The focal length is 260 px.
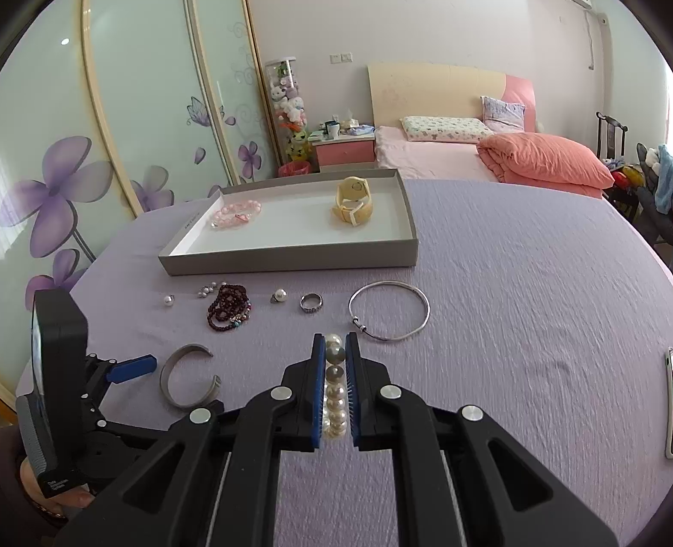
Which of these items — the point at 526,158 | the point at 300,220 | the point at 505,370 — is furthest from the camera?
the point at 526,158

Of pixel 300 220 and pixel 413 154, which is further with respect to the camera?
pixel 413 154

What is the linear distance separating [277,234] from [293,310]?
0.453 feet

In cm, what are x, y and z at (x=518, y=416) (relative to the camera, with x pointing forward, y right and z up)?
(13.7, 13.3, -10.4)

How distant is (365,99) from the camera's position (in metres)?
1.820

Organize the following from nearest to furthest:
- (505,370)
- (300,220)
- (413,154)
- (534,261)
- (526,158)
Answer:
(505,370)
(534,261)
(300,220)
(526,158)
(413,154)

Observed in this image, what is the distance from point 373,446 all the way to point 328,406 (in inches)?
1.95

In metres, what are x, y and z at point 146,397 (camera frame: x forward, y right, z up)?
(0.184, -0.183, -0.119)

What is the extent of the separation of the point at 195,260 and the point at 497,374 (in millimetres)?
336

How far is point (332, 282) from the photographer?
269mm

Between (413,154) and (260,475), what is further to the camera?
(413,154)

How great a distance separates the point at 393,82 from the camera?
1647 mm

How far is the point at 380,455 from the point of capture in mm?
142

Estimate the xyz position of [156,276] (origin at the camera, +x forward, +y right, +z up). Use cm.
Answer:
(32.7, -26.7, -0.4)

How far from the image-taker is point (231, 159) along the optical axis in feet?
4.737

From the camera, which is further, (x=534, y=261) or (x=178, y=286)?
(x=178, y=286)

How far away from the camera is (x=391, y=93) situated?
1.708 m

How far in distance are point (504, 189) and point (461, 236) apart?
0.200 metres

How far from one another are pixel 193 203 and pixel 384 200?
0.414 meters

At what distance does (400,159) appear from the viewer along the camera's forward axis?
1350 millimetres

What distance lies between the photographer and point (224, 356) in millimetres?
216

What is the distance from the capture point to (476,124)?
60.97 inches

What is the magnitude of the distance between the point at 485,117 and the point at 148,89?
7.402 ft
